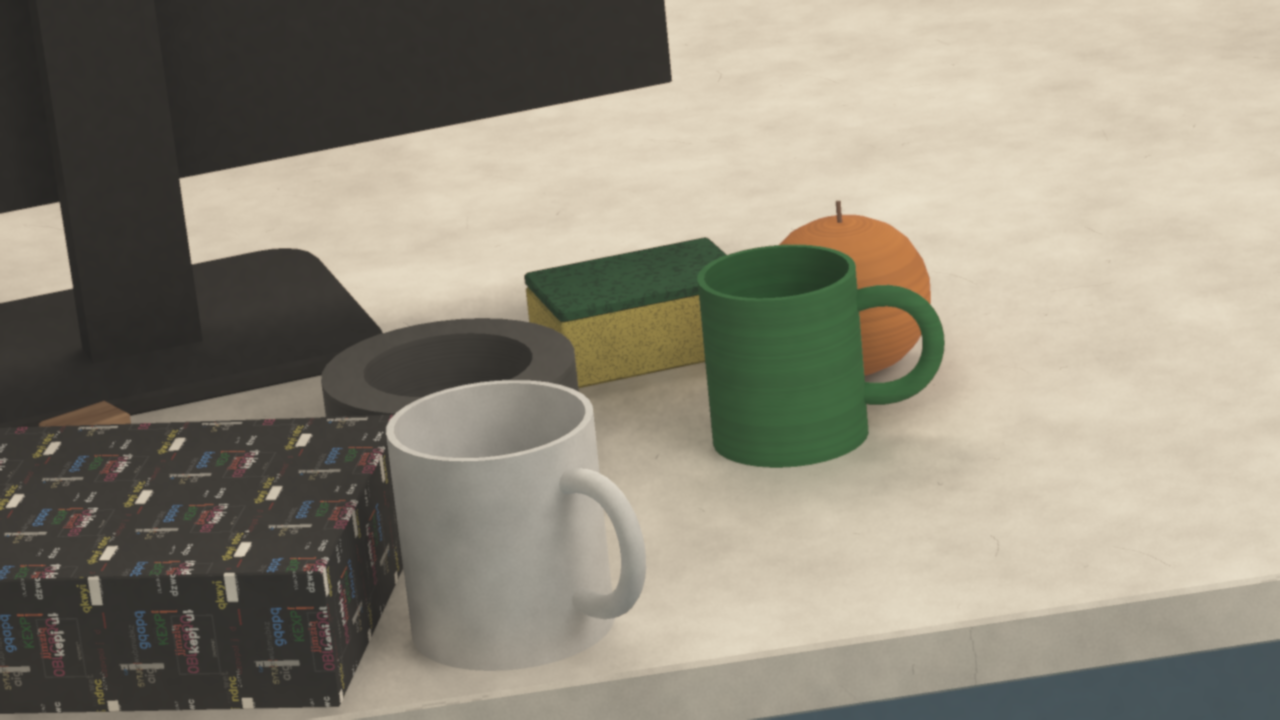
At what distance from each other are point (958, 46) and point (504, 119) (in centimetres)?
27.1

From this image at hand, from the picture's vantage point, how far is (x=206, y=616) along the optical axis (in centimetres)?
153.1

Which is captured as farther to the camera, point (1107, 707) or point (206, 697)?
point (1107, 707)

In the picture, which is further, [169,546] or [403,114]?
[403,114]

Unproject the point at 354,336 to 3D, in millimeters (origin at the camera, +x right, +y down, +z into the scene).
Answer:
(-138, -11, 1894)

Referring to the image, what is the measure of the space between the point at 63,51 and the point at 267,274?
199mm

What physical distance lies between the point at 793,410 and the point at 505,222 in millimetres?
388

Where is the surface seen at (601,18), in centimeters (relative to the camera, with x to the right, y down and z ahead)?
(-1.9, -17.0, 195.2)

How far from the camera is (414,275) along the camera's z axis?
1.996m

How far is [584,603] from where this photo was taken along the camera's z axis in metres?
1.551

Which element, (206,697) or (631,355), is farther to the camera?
(631,355)

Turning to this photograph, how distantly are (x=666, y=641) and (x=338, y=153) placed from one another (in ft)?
2.275

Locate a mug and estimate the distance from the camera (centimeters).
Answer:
(798,354), 170.0 centimeters

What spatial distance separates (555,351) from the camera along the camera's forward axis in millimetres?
1744

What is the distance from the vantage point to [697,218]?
6.683 ft

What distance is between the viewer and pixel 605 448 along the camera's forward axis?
1759mm

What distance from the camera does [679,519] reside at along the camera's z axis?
5.505ft

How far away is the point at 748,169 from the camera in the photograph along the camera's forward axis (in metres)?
2.103
